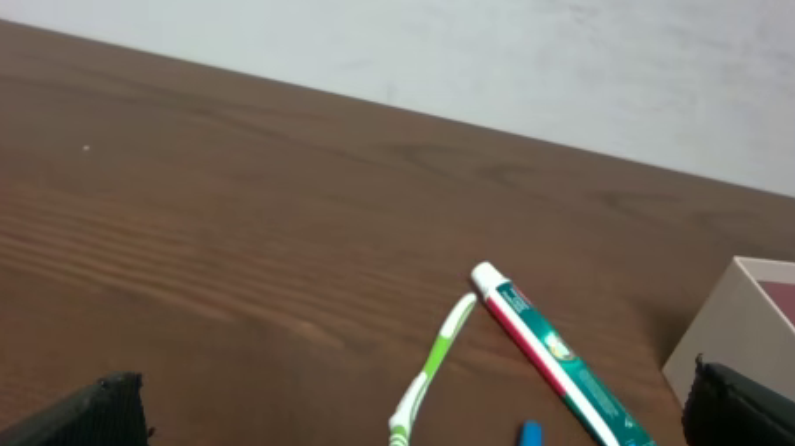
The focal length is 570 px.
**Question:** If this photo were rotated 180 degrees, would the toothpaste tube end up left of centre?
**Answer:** yes

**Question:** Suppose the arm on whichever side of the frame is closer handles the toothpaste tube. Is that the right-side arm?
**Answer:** yes

